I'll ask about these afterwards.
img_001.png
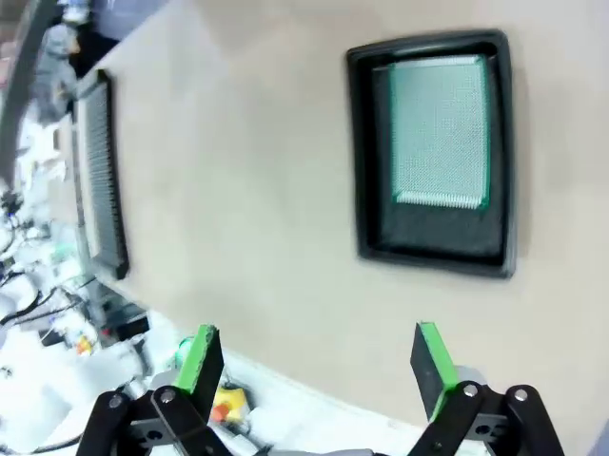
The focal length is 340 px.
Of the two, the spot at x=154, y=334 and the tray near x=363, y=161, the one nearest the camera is the tray near x=363, y=161.
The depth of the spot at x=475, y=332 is 0.272 m.
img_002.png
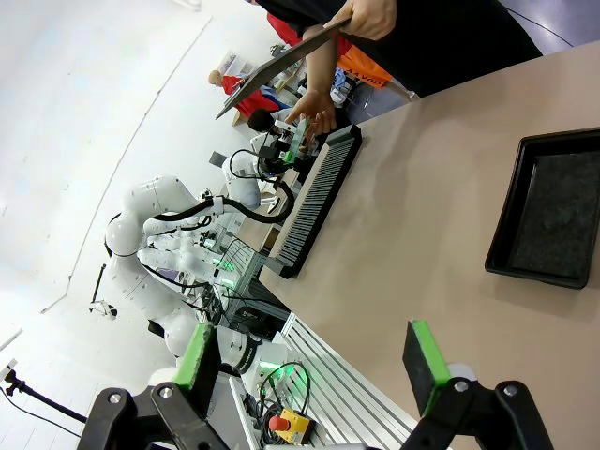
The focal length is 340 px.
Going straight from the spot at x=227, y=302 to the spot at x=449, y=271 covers 1.802 m.
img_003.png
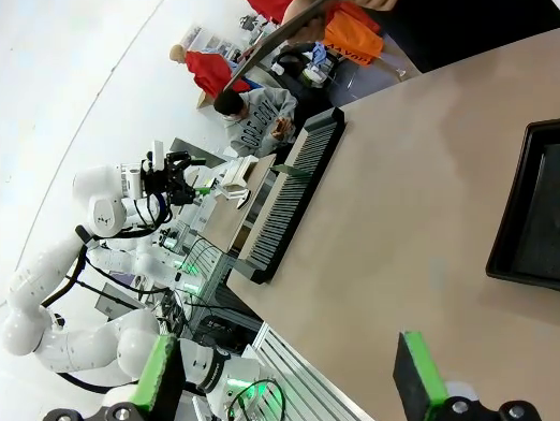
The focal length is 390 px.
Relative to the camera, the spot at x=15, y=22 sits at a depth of 4.128 m.
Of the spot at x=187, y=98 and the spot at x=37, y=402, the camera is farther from the spot at x=187, y=98.
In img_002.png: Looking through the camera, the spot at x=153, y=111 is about 4.684 m away.
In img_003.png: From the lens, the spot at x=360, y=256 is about 0.626 m away.
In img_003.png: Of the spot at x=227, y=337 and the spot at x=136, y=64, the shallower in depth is the spot at x=227, y=337.
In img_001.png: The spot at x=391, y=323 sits 0.327 m from the camera.
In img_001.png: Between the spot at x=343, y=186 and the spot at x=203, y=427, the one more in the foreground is the spot at x=203, y=427.
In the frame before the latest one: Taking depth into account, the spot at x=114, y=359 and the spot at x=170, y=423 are 4.593 m apart.
